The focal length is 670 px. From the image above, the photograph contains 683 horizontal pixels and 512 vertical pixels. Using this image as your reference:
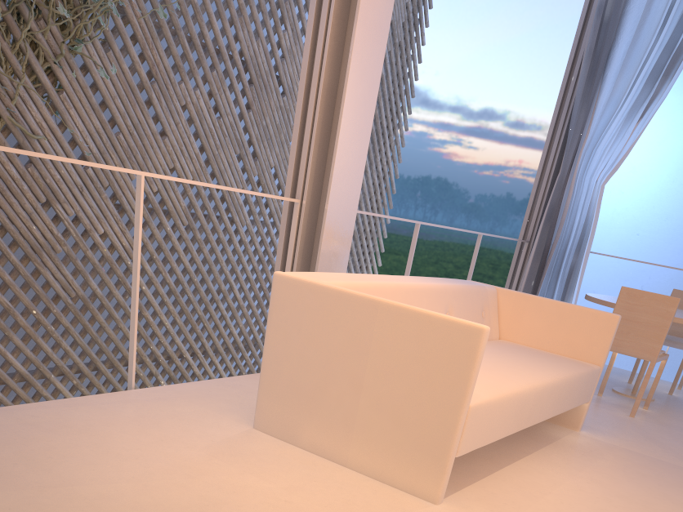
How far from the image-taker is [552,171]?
363cm

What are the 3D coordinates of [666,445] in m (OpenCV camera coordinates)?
(1.02, 0.56, 2.08)

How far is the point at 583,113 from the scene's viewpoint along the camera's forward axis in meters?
3.50

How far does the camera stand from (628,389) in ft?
9.53

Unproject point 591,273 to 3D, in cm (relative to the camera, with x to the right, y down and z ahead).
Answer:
(329, 25, 959)

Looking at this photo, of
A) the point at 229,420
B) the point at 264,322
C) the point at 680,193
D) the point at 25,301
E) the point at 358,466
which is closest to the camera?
the point at 358,466

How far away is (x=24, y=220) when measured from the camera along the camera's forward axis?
3.05 metres

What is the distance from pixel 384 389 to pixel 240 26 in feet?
10.4

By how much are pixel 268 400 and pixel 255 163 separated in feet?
10.00

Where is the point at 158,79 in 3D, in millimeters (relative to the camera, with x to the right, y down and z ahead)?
(-856, -757, 3670)

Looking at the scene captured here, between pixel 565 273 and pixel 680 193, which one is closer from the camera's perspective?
pixel 565 273

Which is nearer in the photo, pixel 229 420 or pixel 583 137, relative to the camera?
pixel 229 420

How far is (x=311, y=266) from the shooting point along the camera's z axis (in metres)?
2.18

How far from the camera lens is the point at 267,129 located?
177 inches

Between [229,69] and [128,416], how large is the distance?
2.92 m

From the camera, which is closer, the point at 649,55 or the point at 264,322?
the point at 649,55

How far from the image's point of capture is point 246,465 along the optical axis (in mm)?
1296

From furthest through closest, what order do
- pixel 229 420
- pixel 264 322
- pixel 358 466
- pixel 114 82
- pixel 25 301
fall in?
pixel 264 322 → pixel 114 82 → pixel 25 301 → pixel 229 420 → pixel 358 466

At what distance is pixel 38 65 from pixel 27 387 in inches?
50.9

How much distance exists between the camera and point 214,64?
403 cm

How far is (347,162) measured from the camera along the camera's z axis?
2.11 metres

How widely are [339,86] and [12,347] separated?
338 cm

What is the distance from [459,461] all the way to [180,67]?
2785 millimetres
